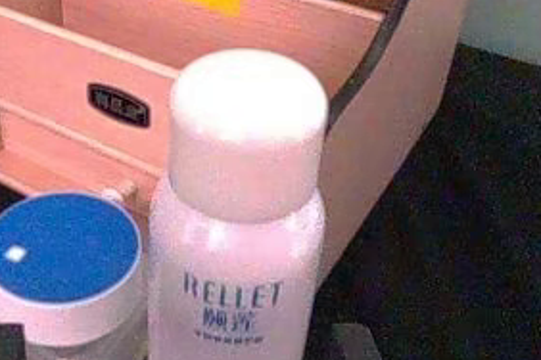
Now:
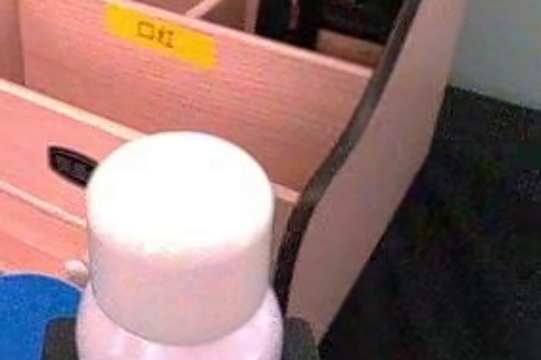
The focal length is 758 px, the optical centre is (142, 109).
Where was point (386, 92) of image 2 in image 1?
[396, 35]
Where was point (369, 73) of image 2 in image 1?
[381, 18]
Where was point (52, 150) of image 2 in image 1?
[92, 87]
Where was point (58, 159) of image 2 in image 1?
[97, 96]
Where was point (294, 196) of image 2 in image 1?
hidden
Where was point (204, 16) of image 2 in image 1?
out of view
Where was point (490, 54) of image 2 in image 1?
[503, 15]
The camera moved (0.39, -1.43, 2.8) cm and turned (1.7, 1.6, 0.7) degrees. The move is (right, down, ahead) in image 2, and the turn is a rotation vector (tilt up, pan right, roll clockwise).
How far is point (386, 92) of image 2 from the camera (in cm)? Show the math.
Match in image 1: (396, 35)
Lens distortion: small
Without the rotation = (396, 35) rotated by (-1.7, -1.6, -0.7) degrees = (371, 55)
Shift in y = 55 - 92 = -37 px
Pixels from centre = 55 - 109 = -54 px
Depth = (focal length * move down - pixels from centre * move ahead) / shift = (758 * (-1.43) - (-54) * 2.8) / (-37) = (-1083.94 - (-151.2)) / (-37) = -932.74 / (-37) = 25.2 cm
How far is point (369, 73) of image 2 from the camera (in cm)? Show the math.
Match in image 1: (381, 18)
Lens distortion: small
Without the rotation = (381, 18) rotated by (-1.7, -1.6, -0.7) degrees = (356, 39)
Shift in y = 39 - 73 = -34 px
Pixels from centre = 39 - 109 = -70 px
Depth = (focal length * move down - pixels from centre * move ahead) / shift = (758 * (-1.43) - (-70) * 2.8) / (-34) = (-1083.94 - (-196)) / (-34) = -887.94 / (-34) = 26.1 cm
